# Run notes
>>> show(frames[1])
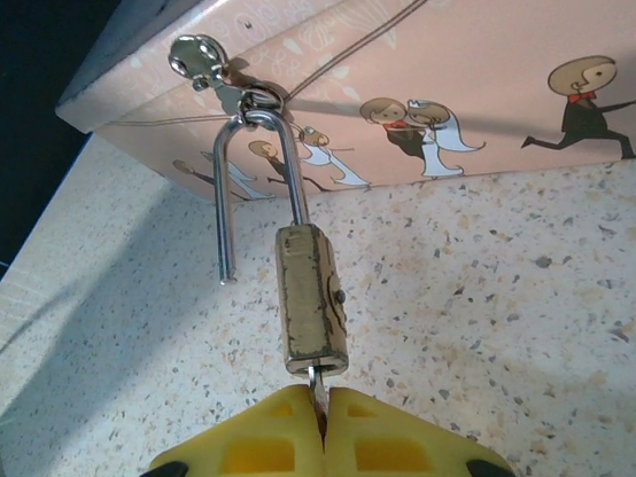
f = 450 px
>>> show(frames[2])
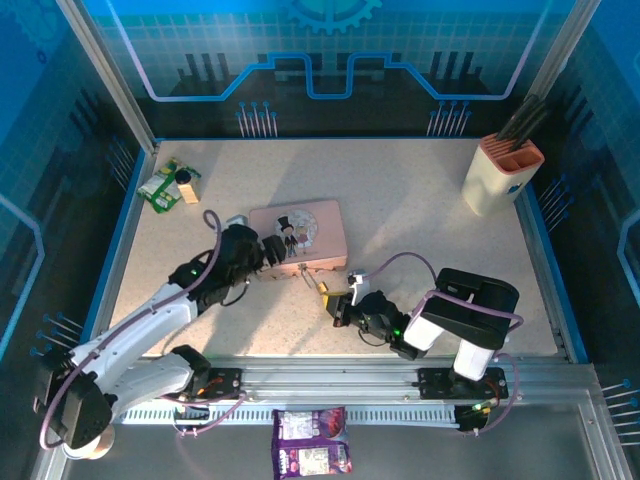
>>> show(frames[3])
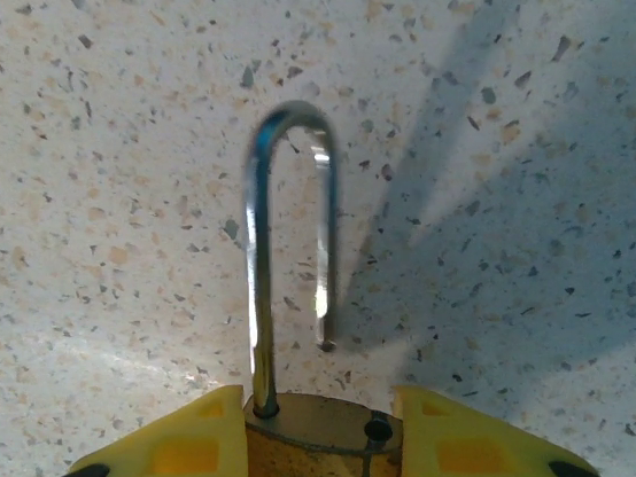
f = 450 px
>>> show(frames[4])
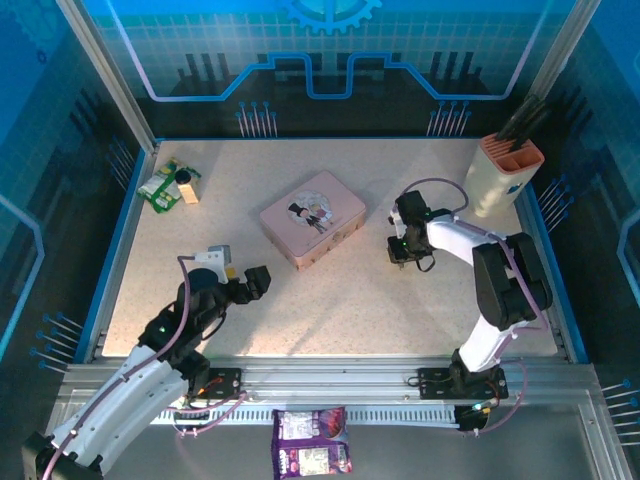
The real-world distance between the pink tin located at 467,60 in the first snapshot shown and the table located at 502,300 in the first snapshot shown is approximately 0.059 m.
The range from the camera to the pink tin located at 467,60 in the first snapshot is 0.097 m.
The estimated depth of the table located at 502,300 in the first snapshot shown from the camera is 0.115 m.
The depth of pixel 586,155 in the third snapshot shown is 0.089 m.
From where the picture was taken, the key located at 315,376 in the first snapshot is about 0.085 m away.
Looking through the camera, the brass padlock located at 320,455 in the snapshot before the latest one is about 0.076 m away.
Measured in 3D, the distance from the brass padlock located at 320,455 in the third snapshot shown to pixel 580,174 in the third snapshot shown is 0.074 m.
